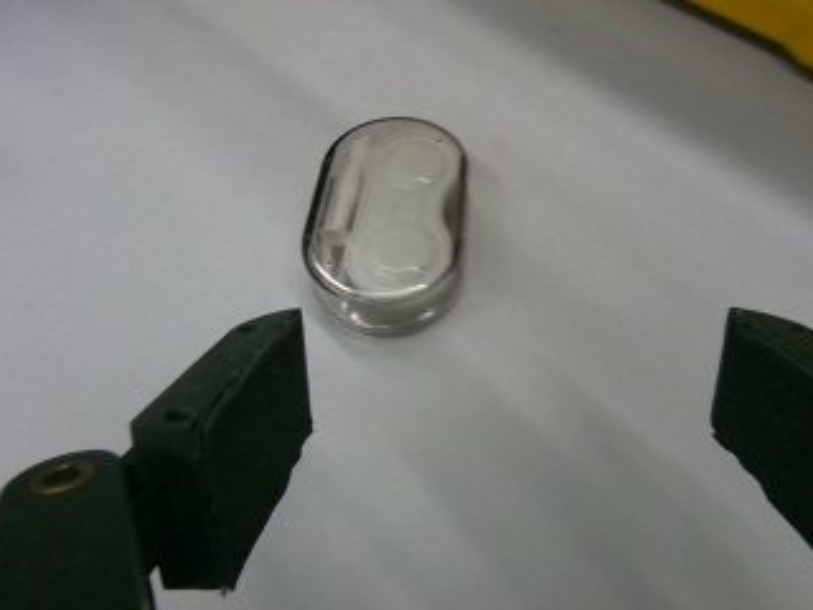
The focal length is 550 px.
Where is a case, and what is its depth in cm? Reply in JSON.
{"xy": [387, 227], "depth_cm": 13.9}
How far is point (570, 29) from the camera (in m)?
0.209
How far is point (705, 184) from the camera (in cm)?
16.8
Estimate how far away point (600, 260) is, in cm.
15.3
